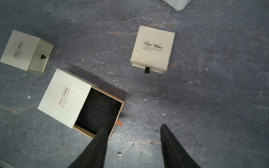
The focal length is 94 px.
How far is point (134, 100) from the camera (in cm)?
22.8
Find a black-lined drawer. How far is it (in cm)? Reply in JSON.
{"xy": [100, 110], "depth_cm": 21.2}
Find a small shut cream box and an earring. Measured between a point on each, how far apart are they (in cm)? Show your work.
Small shut cream box: at (152, 49), depth ≈ 20.3 cm
Earring: at (119, 154), depth ≈ 21.5 cm
Offset across the image ≈ 23.2 cm
Depth offset = 21.5 - 20.3 = 1.2 cm
Total distance = sqrt(offset across the image^2 + depth offset^2) = sqrt(23.2^2 + 1.2^2) = 23.2 cm
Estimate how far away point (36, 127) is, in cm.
23.6
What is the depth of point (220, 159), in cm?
20.1
